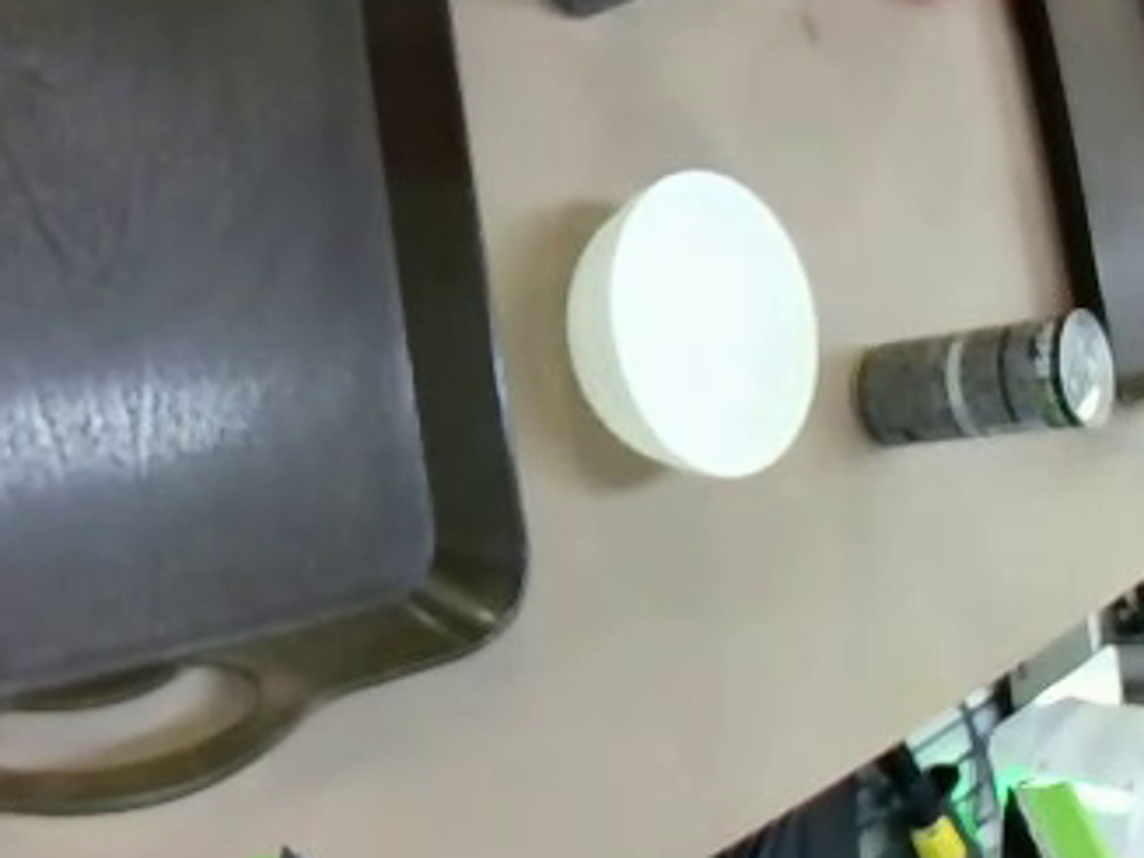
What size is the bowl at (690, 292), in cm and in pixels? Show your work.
True size ≈ 10.7 cm
Opposite edges: (692, 173), (692, 471)
Size in the image = 471 − 173 = 298 px
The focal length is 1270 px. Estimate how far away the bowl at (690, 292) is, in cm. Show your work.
Distance = focal length × true size / size in the image = 1270 × 10.7 / 298 = 45.6 cm
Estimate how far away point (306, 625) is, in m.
0.376
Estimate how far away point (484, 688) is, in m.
0.423
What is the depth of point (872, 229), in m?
0.628
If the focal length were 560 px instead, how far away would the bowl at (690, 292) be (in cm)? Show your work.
Distance = focal length × true size / size in the image = 560 × 10.7 / 298 = 20.1 cm
